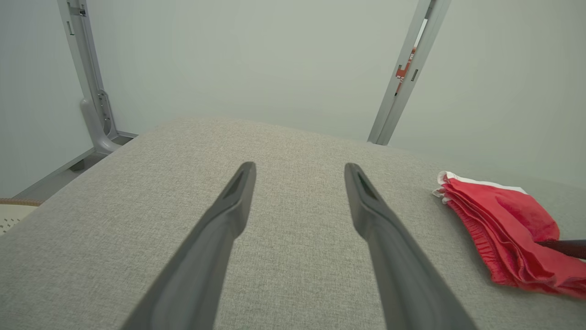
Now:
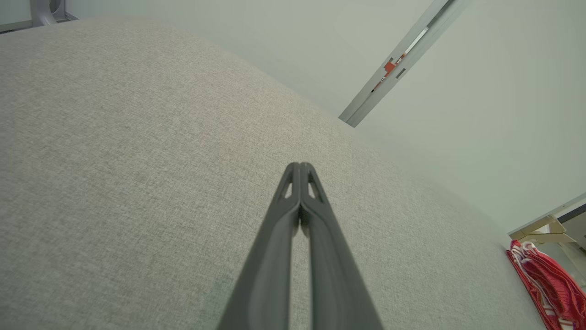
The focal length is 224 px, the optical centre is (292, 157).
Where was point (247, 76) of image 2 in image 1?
[270, 138]
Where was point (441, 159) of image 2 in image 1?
[498, 140]
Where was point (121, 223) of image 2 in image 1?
hidden
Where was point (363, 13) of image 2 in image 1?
[356, 37]
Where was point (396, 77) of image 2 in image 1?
[412, 80]
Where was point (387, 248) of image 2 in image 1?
[465, 273]
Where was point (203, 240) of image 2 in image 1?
[272, 319]
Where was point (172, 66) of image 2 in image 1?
[207, 156]
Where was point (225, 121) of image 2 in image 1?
[262, 191]
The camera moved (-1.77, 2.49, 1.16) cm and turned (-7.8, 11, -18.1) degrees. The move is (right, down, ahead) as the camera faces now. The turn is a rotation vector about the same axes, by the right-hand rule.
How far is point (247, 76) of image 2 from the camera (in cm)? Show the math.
Match in image 1: (270, 138)
Lens distortion: small
Without the rotation = (270, 138) rotated by (7.8, -11, 18.1) degrees = (237, 93)
Parallax in y = 93 - 76 = 17 px
Pixels from centre = 93 - 157 = -64 px
Depth = (focal length * move down - pixels from centre * move ahead) / parallax = (224 * 2.49 - (-64) * 1.16) / 17 = (557.76 - (-74.24)) / 17 = 632 / 17 = 37.2 cm
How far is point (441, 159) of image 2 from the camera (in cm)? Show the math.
Match in image 1: (498, 140)
Lens distortion: too large to triangulate
Depth: about 83.6 cm
